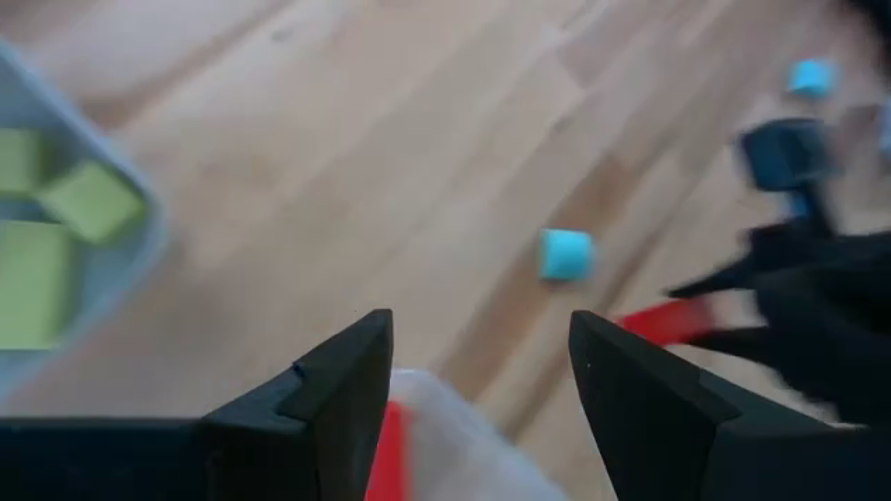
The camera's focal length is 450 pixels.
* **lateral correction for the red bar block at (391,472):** left 1.7 inches
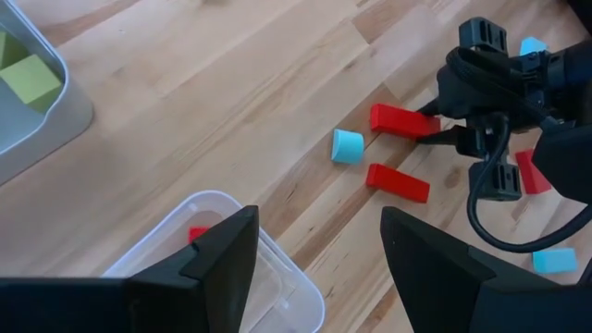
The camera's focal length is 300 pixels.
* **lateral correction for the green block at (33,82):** left 8.4 inches
